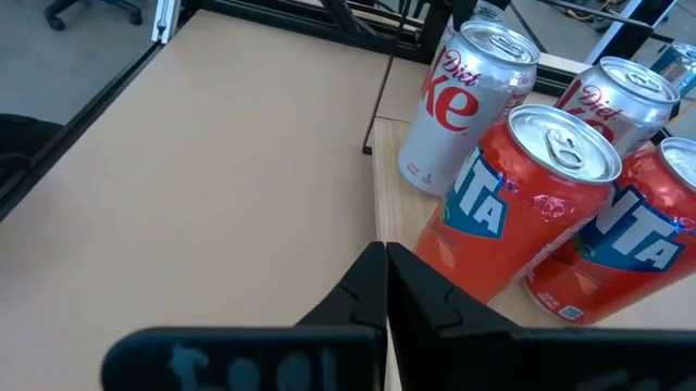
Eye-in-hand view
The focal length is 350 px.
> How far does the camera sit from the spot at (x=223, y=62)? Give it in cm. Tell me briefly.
In this image, the depth of the spot at (x=223, y=62) is roughly 44.4 centimeters.
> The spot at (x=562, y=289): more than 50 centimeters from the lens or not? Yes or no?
No
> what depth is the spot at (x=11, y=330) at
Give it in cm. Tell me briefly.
In this image, the depth of the spot at (x=11, y=330) is roughly 20.8 centimeters.
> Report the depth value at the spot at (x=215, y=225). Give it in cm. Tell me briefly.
The camera is separated from the spot at (x=215, y=225) by 28.6 centimeters.
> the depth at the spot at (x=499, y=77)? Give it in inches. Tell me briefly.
Along the camera's viewing axis, the spot at (x=499, y=77) is 8.5 inches out.
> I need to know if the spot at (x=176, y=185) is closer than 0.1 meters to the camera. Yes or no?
No
